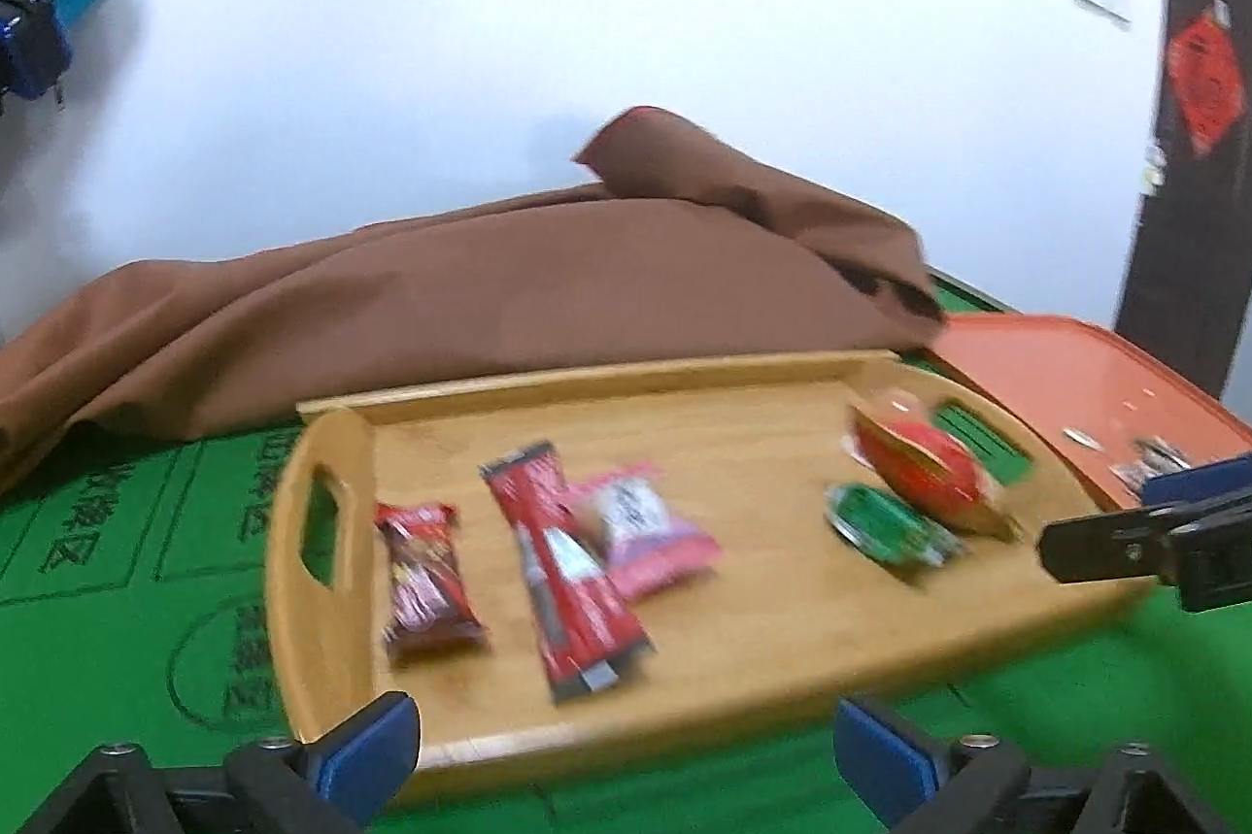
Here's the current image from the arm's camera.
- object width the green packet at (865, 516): 28 millimetres
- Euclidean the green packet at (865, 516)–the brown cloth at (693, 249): 319 millimetres
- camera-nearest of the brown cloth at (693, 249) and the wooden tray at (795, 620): the wooden tray
